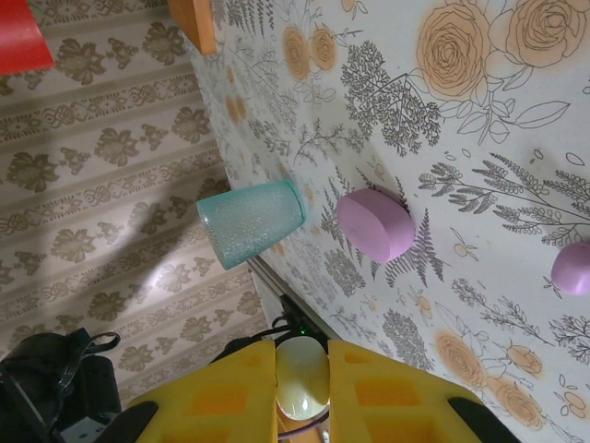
The range from the camera to the spot at pixel (293, 216) is 37.9 cm.
Along the camera's viewing axis, the spot at pixel (546, 267) is 15.9 cm out.
From where the picture was taken, the lilac earbud @ (573, 268) is about 13.5 cm away.
From the viewpoint, the spot at pixel (11, 293) is farther than the spot at pixel (372, 52) by approximately 42.0 cm.
The distance from the lilac earbud @ (573, 268) to the spot at pixel (543, 134) is 5.2 cm.
The direct distance between the spot at pixel (11, 293) and the spot at pixel (293, 216) works out to 57.0 cm.
